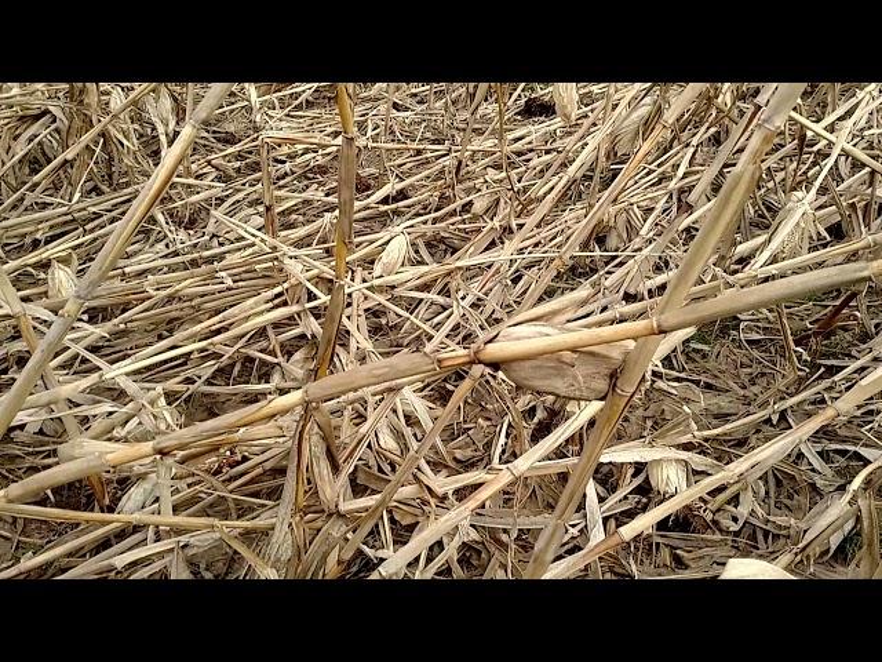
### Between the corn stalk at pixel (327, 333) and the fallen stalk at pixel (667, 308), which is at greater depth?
corn stalk

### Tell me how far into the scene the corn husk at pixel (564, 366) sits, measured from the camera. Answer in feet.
5.3

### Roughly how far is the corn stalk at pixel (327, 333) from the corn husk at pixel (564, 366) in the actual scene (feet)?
1.7

